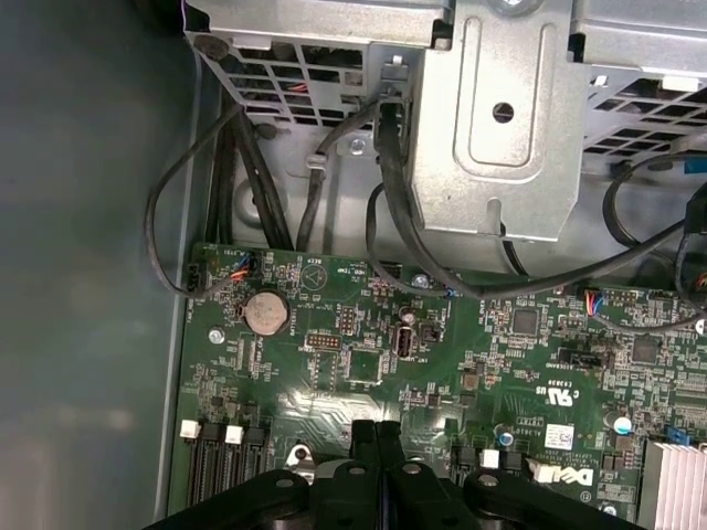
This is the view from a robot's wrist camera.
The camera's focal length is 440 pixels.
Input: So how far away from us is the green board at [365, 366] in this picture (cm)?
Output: 21.0 cm from the camera.
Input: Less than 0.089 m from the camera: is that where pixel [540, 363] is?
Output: No
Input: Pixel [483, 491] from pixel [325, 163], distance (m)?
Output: Approximately 0.164 m.
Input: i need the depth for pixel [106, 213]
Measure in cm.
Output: Approximately 14.4 cm.
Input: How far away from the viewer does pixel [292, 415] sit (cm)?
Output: 21.1 cm.
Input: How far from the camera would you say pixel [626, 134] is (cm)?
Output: Depth: 18.2 cm.
